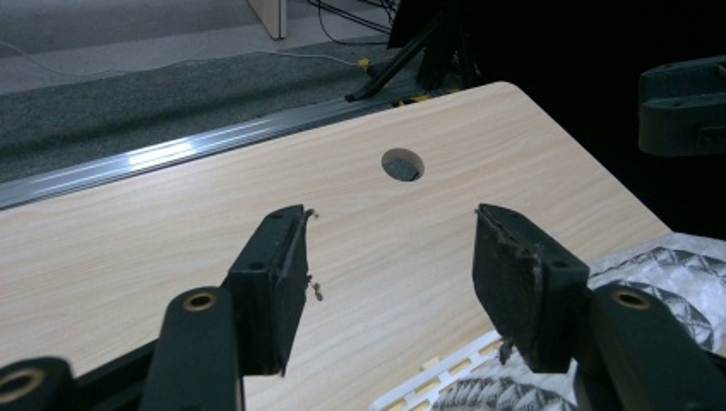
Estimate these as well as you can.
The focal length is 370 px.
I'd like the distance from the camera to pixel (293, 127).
126.3 cm

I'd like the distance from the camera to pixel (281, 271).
7.5 cm

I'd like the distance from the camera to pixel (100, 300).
28.6 cm

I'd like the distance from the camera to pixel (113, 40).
137.5 cm

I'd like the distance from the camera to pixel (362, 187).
39.1 cm

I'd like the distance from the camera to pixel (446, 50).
133.3 cm

